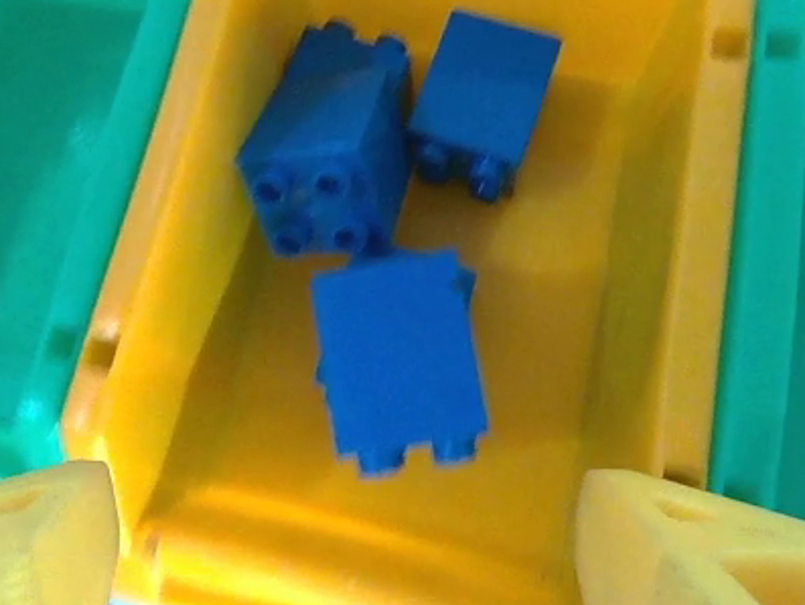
Q: Counting sideways only, which of the blue lego located at [479, 102] or the blue brick located at [323, 157] sits farther from the right side of the frame? Answer in JSON.
A: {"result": "the blue brick"}
Q: Counting pixel columns from the left edge, does the blue brick located at [323, 157] sit in a lower-numbered column than the blue lego located at [479, 102]? Answer in JSON.
A: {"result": "yes"}
